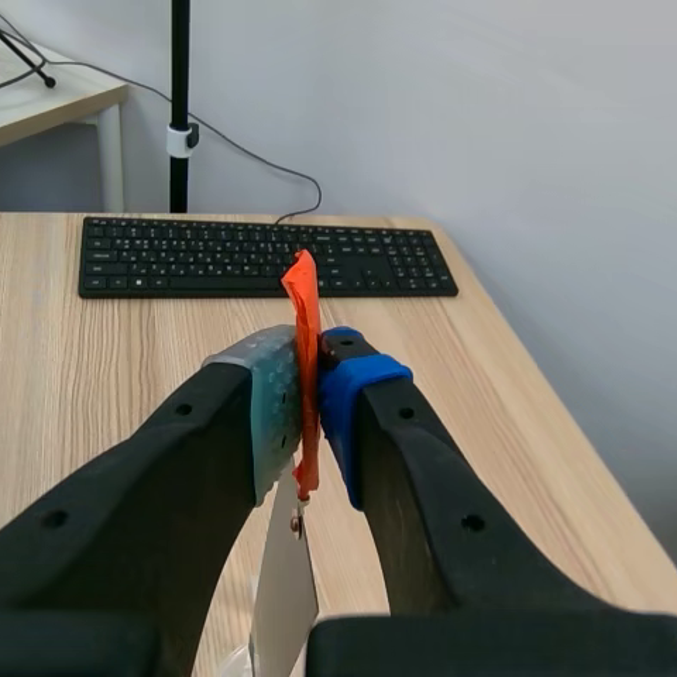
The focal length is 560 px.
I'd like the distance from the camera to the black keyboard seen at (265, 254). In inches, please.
24.1 in from the camera.

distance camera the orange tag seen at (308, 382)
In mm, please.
Approximately 123 mm.

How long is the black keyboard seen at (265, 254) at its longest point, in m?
0.406 m.

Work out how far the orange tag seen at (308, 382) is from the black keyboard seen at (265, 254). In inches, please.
Best guess: 20.1 in.

